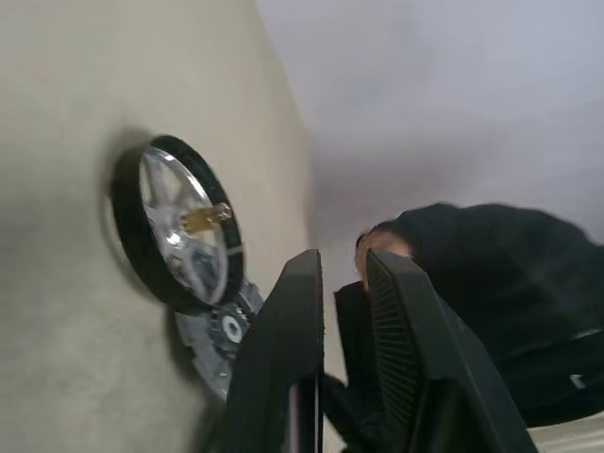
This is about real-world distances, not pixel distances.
Point <68, 202> lies at a distance from point <77, 94> of about 4.9 cm.
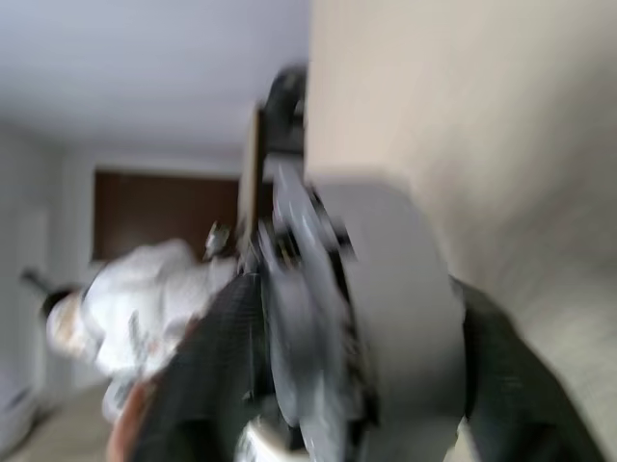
Point <572, 35> lies at a distance from point <525, 171> of about 5.8 cm.
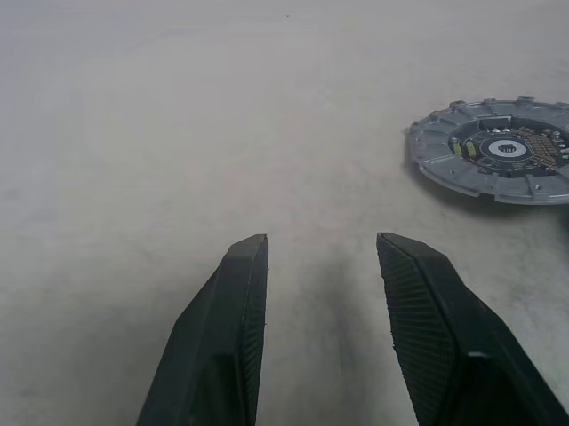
Point <517, 131> lies at a distance from point <532, 209> of about 4.0 cm.
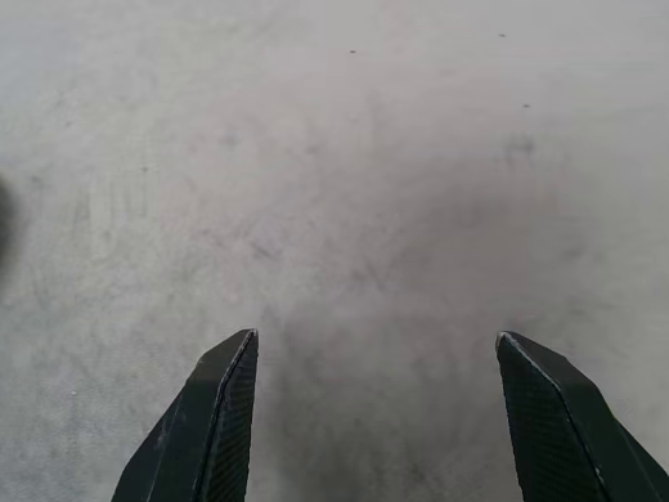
Point <535, 408> lies at a distance from point <394, 46> of about 13.7 cm.
